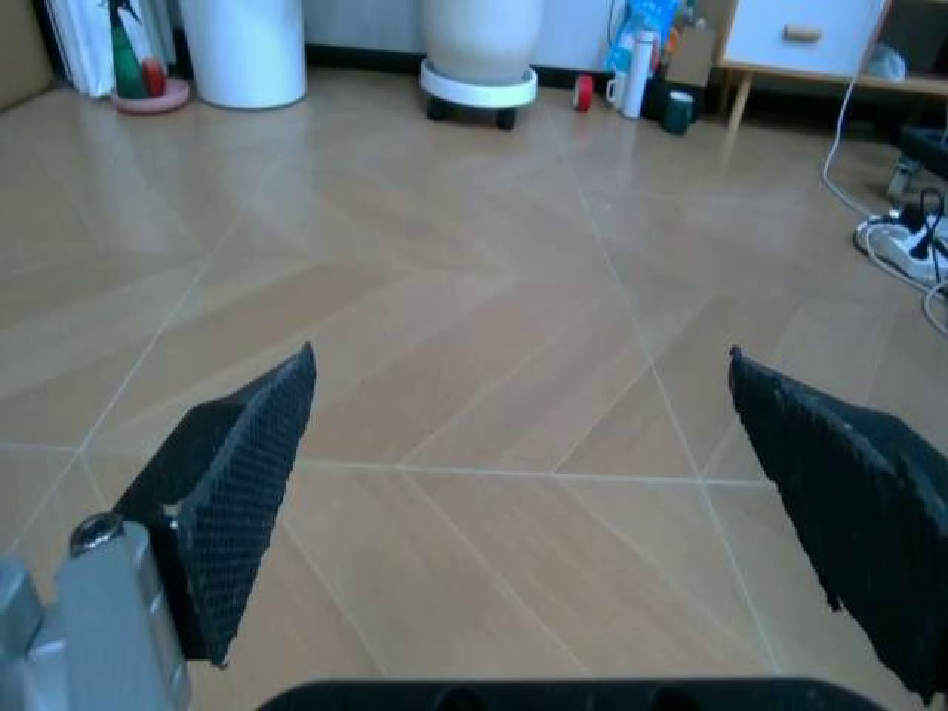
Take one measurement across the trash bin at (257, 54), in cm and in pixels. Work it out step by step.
Actual span ≈ 33.1 cm
Edge pixels: (190, 54), (304, 54)
Span in pixels = 304 - 190 = 114 px
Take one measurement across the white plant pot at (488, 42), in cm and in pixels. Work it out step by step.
Actual span ≈ 34.0 cm
Edge pixels: (425, 42), (535, 42)
Span in pixels = 535 - 425 = 110 px
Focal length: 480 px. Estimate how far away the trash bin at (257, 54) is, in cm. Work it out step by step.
Distance = focal length * actual span / span in pixels = 480 * 33.1 / 114 = 139.4 cm
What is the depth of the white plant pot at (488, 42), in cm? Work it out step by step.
Distance = focal length * actual span / span in pixels = 480 * 34.0 / 110 = 148.4 cm
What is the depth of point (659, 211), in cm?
124.4
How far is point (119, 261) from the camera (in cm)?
88.3
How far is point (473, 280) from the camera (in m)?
0.945
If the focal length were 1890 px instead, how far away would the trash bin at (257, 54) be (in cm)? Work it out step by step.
Distance = focal length * actual span / span in pixels = 1890 * 33.1 / 114 = 548.8 cm
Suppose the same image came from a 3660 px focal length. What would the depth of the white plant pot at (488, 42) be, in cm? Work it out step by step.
Distance = focal length * actual span / span in pixels = 3660 * 34.0 / 110 = 1131.3 cm
